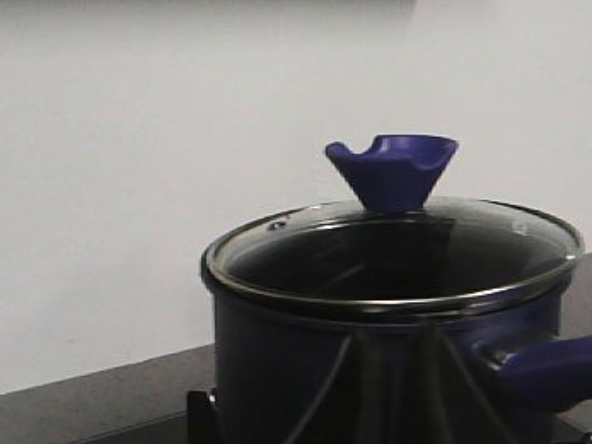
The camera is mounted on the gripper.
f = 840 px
deeper object, the spot at pixel (248, 385) vs the spot at pixel (314, 31): The spot at pixel (314, 31).
foreground pick, the spot at pixel (311, 48) vs the spot at pixel (539, 122): The spot at pixel (311, 48).
viewer distance to the spot at pixel (166, 175): 597 millimeters.
estimated 3D distance, the spot at pixel (539, 122) to the spot at pixel (371, 122): 178 millimeters.
the spot at pixel (36, 29) depth estimate: 537 millimeters.
Euclidean the spot at pixel (314, 31)–the spot at pixel (248, 385): 340 millimeters.
the spot at pixel (371, 122) distance from viewpoint: 657 millimeters.
